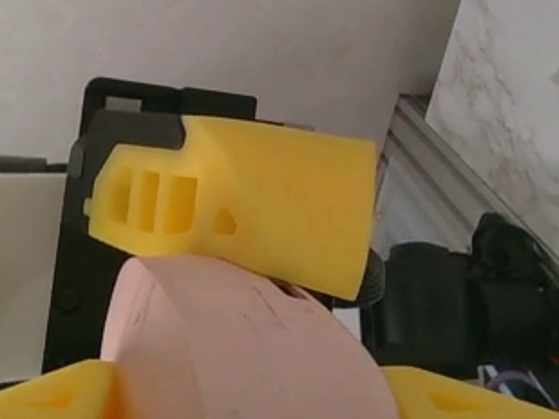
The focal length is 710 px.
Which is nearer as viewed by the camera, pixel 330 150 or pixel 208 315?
pixel 208 315

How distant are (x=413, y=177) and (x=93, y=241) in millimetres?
607

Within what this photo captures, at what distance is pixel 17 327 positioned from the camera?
169 mm

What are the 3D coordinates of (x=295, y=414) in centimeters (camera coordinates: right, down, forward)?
(0.1, 2.0, 7.2)

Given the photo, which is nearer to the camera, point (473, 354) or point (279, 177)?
point (279, 177)

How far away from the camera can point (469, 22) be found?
2.112ft

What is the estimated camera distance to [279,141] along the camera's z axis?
11.1 centimetres

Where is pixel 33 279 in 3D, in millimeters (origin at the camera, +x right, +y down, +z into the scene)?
(-60, 17, 172)

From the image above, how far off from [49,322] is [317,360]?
0.347ft

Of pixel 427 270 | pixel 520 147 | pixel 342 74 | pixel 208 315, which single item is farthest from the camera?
pixel 342 74

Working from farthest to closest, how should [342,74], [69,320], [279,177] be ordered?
[342,74]
[69,320]
[279,177]

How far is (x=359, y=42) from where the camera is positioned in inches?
28.51

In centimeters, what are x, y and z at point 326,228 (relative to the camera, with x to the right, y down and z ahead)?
(0.7, 0.2, 10.2)

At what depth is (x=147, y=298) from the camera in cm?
8.9

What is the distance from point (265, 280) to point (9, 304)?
9.7 cm

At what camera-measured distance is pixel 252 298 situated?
85 millimetres

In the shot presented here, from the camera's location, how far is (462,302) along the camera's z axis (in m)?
0.48

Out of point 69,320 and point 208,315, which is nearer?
point 208,315

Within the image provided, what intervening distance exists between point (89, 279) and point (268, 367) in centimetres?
9.9

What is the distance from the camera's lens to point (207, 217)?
10.9 cm

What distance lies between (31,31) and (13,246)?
1.707ft

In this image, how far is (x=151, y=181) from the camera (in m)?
0.13
